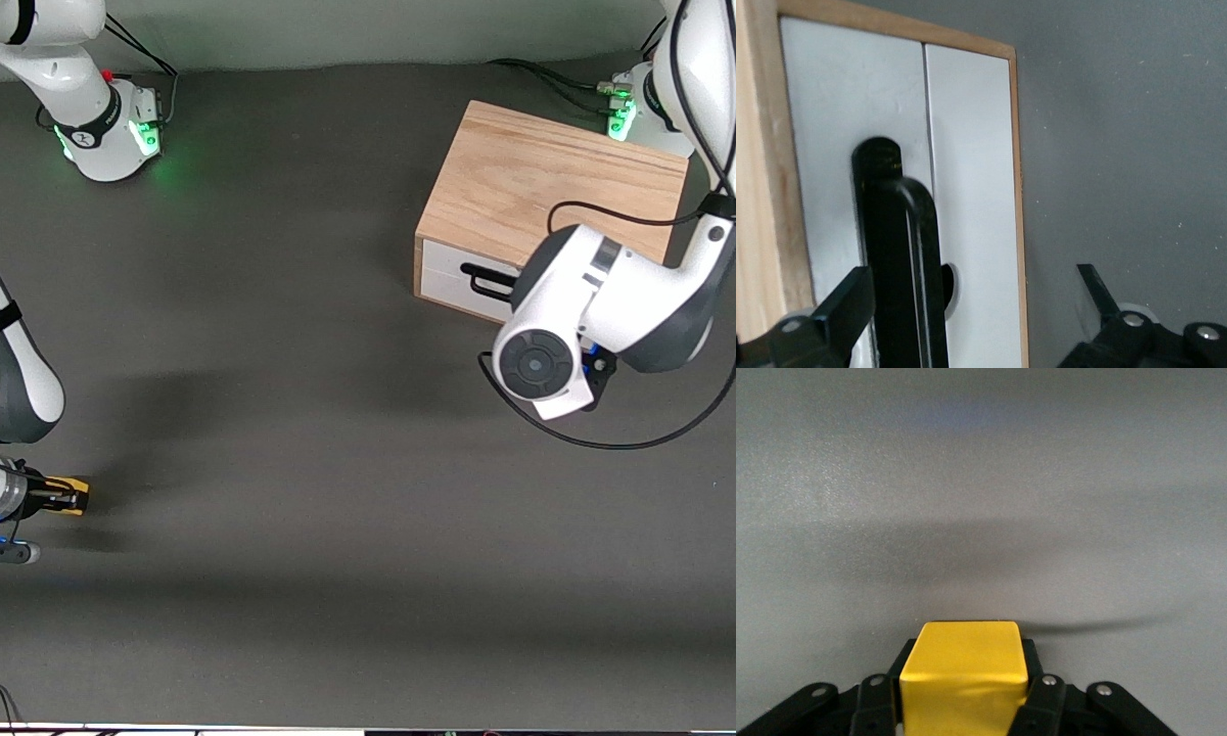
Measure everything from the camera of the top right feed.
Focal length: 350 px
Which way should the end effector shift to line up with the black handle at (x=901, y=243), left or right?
Pretty sure it's left.
